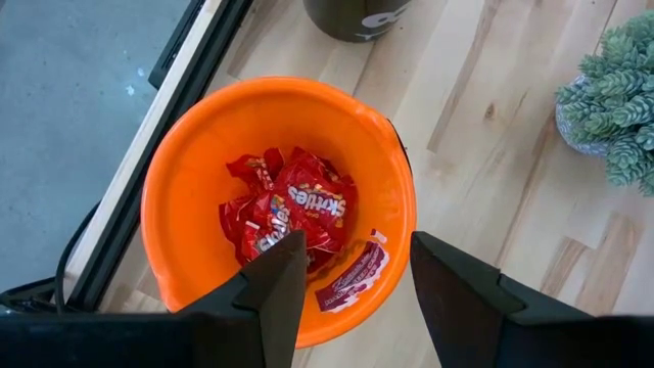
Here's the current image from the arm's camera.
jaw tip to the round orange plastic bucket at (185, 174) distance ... 0.16 metres
